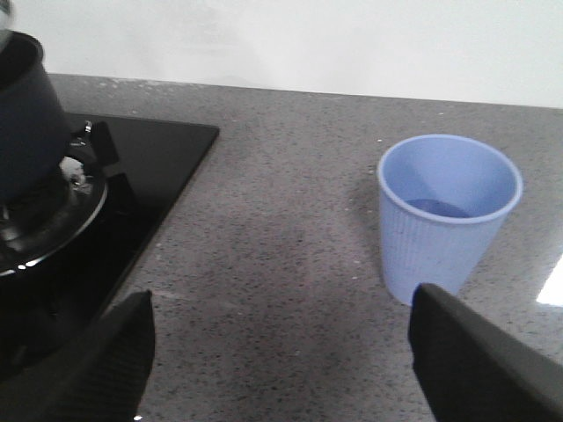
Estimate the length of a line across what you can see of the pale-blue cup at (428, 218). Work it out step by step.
Physical span: about 7.1 cm
Edges: (380, 221), (506, 215)
Apparent span = sqrt((506 - 380)^2 + (221 - 215)^2) = 126 px
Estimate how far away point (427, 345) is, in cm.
10.5
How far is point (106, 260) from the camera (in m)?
0.36
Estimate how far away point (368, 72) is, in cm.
50.2
